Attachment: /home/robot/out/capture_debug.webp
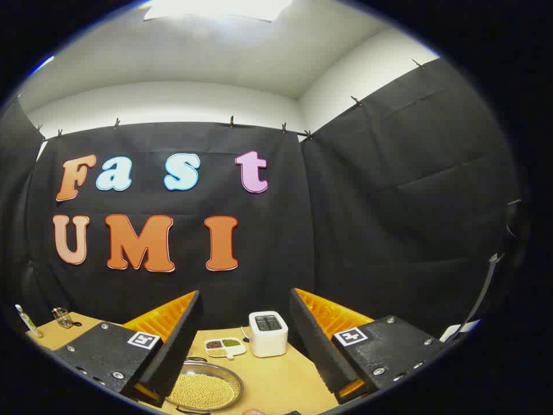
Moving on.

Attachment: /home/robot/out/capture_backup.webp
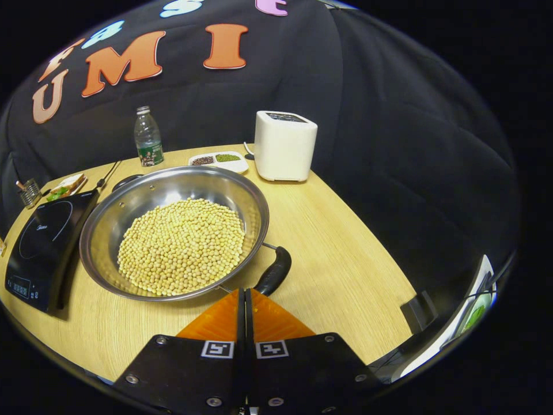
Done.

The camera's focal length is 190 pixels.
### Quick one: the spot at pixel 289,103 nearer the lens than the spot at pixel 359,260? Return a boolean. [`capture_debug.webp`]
False

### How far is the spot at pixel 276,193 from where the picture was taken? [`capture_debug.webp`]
Roughly 104.8 cm

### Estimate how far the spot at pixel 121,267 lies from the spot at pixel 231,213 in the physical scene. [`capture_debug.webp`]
Roughly 61.2 cm

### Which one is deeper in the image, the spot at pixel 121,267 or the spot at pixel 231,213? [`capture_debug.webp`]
The spot at pixel 231,213

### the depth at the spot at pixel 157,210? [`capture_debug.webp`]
Roughly 71.1 cm

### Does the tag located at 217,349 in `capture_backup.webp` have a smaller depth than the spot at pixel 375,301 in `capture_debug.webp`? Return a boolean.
True

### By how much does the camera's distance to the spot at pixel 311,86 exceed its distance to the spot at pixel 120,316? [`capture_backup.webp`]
Roughly 49.0 cm

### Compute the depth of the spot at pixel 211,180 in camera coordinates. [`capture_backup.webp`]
Roughly 28.0 cm

